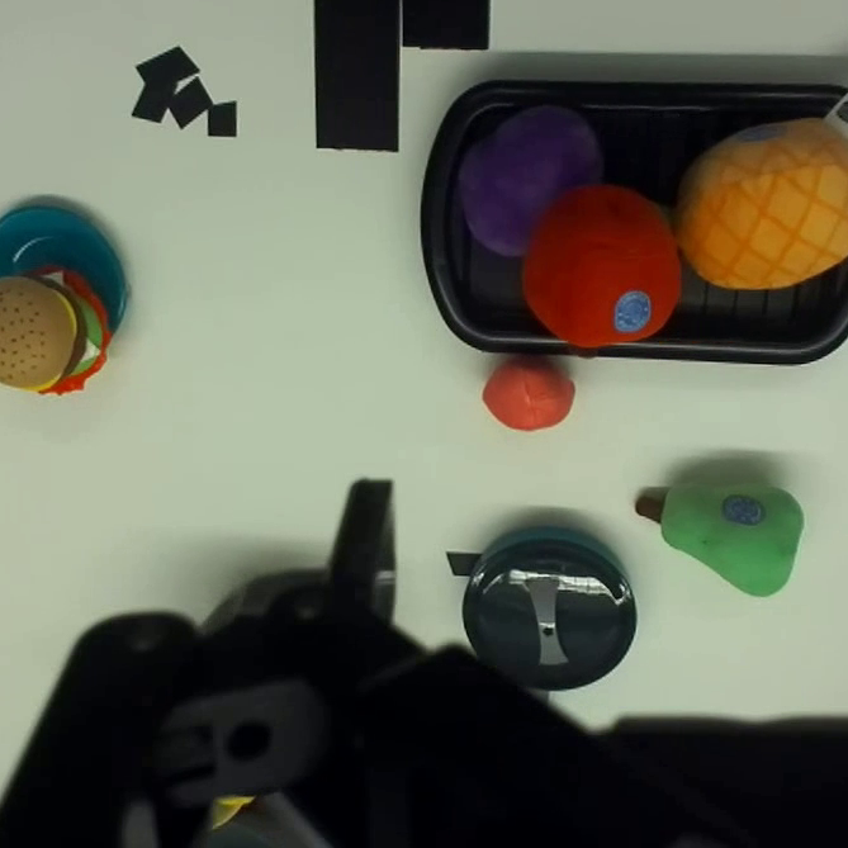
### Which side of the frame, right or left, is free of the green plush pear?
left

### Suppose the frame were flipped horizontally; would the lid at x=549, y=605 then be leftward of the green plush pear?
no

